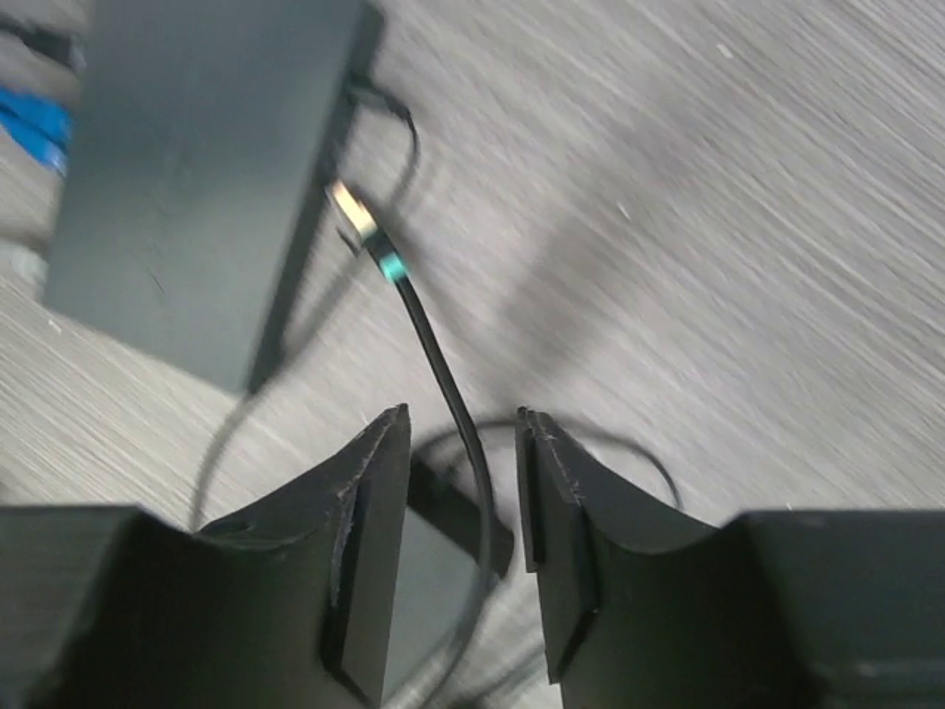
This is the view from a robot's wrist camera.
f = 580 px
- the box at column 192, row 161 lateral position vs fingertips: 10 cm to the left
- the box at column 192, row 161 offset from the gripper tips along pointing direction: 11 cm
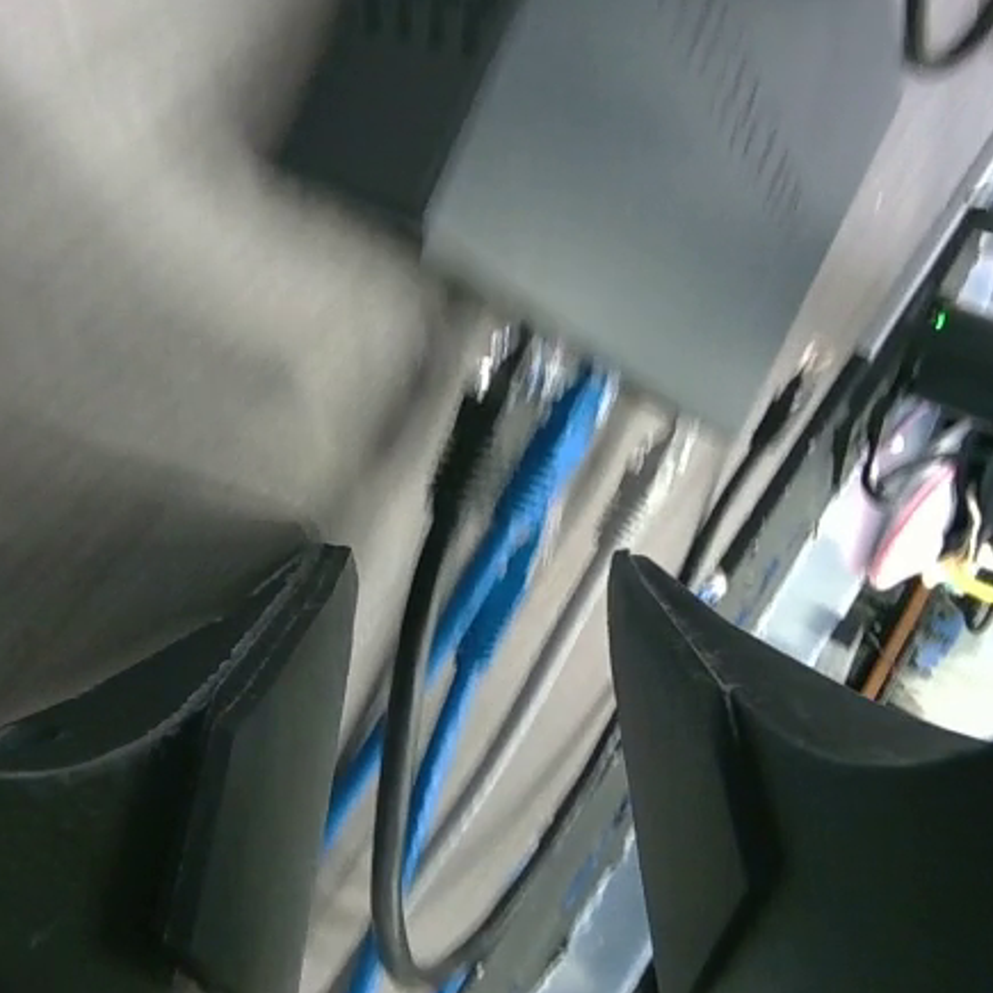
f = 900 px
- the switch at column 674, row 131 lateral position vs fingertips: 3 cm to the right
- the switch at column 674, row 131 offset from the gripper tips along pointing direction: 4 cm
